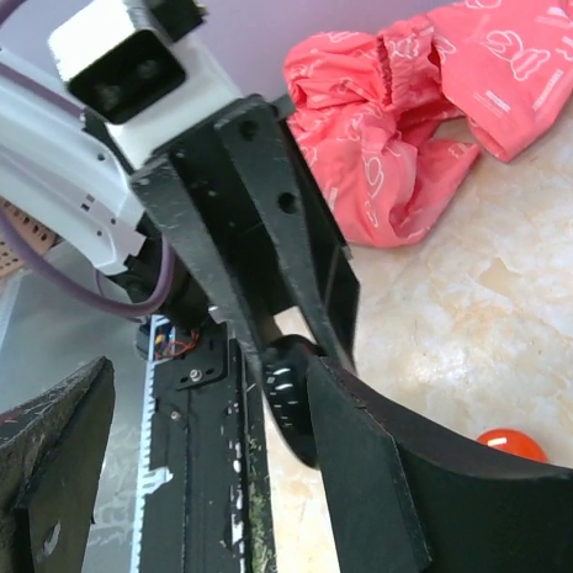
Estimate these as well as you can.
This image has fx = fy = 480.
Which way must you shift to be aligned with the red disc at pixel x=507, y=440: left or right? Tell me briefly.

Right, judging by the image.

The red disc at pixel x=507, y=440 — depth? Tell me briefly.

It's roughly 33.7 centimetres from the lens.

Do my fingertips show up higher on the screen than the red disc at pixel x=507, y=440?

Yes.

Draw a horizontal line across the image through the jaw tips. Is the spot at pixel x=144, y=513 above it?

No.

